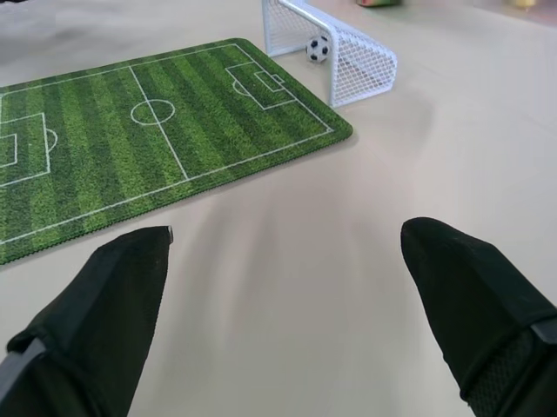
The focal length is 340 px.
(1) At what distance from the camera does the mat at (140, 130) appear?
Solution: Around 23.3cm.
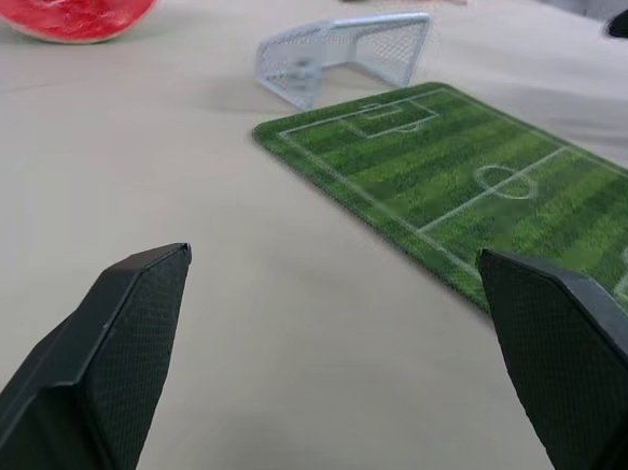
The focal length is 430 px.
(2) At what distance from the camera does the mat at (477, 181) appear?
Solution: Around 23.6cm.
